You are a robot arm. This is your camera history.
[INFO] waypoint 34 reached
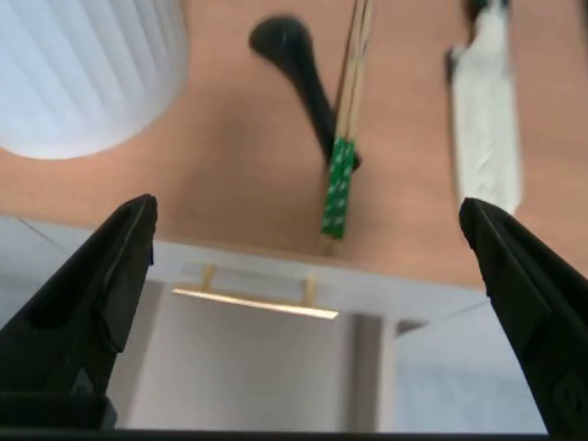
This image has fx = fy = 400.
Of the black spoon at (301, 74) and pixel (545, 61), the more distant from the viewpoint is pixel (545, 61).
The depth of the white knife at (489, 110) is 32.3cm.
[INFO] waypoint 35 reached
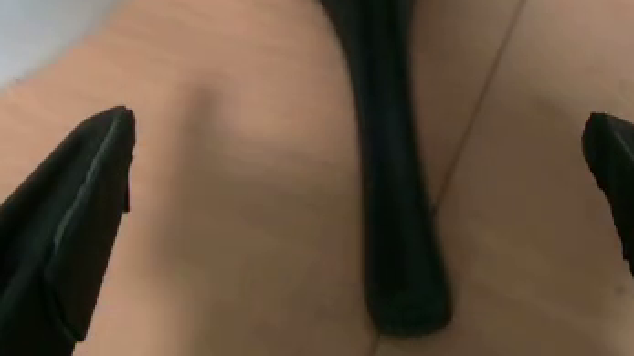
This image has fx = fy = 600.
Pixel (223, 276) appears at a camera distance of 17.2cm.
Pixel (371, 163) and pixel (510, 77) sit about 6.1cm from each other.
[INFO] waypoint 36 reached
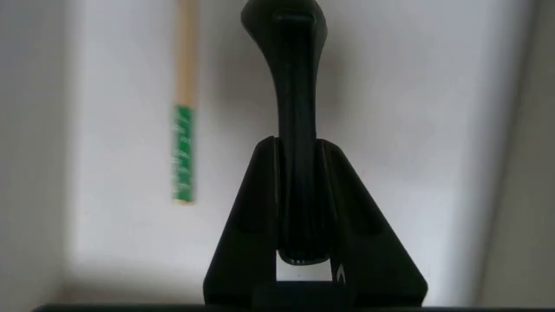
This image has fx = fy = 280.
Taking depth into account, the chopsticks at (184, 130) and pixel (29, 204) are 11.6cm apart.
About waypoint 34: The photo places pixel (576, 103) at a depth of 34.3cm.
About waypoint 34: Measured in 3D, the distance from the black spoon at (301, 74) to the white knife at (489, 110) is 15.3cm.
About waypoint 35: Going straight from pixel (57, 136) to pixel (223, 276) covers 7.1cm.
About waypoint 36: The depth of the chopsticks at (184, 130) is 21.1cm.
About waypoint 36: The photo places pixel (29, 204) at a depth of 19.3cm.
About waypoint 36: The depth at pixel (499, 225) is 18.8cm.
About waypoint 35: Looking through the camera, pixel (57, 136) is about 18.9cm away.
